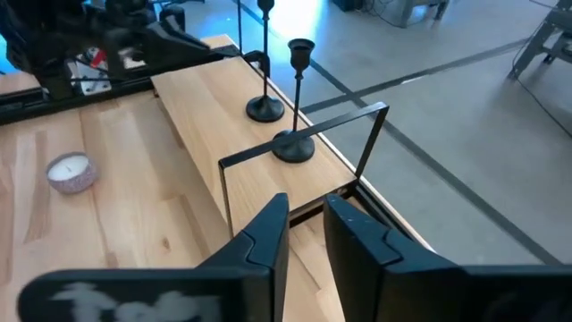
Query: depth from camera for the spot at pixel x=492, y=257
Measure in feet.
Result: 4.1
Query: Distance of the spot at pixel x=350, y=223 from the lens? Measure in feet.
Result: 0.3
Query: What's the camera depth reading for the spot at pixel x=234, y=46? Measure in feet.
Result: 2.4
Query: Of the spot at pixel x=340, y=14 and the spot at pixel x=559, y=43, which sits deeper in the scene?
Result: spot at pixel x=340, y=14
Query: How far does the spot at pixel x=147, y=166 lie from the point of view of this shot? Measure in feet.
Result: 1.5
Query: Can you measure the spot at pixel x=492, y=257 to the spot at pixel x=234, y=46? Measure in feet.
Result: 4.5
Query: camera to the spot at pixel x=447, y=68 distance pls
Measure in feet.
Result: 7.8
